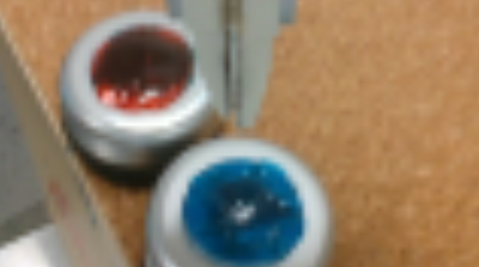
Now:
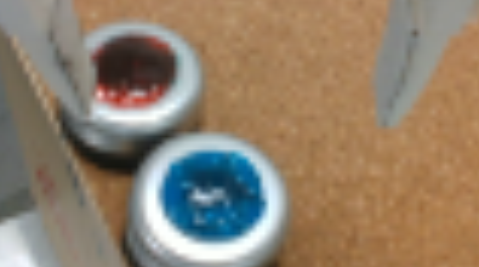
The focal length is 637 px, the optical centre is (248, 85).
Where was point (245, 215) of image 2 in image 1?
[281, 234]
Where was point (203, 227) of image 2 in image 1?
[232, 251]
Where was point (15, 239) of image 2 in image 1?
[31, 253]
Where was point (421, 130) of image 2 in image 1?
[474, 125]
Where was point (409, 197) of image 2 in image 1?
[466, 203]
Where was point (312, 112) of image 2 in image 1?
[348, 109]
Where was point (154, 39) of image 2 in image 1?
[168, 32]
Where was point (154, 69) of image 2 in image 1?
[168, 67]
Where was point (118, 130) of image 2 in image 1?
[129, 139]
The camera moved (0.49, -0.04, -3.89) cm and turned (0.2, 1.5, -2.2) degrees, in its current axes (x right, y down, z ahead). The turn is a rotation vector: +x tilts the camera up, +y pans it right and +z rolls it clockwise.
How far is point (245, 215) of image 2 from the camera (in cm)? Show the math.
Match in image 1: (281, 234)
Lens distortion: small
With the camera's turn undone = (281, 234) rotated by (-0.2, -1.5, 2.2) degrees = (259, 237)
Disparity in y = 237 - 215 = 22 px
Pixels from centre = 237 - 85 = 152 px
Depth = (focal length * move down - pixels from centre * move ahead) / disparity = (637 * (-0.04) - 152 * (-3.89)) / 22 = (-25.48 - (-591.28)) / 22 = 565.8 / 22 = 25.7 cm
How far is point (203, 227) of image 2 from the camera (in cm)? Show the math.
Match in image 1: (232, 251)
Lens distortion: small
With the camera's turn undone = (232, 251) rotated by (-0.2, -1.5, 2.2) degrees = (209, 253)
Disparity in y = 253 - 227 = 26 px
Pixels from centre = 253 - 85 = 168 px
Depth = (focal length * move down - pixels from centre * move ahead) / disparity = (637 * (-0.04) - 168 * (-3.89)) / 26 = (-25.48 - (-653.52)) / 26 = 628.04 / 26 = 24.2 cm
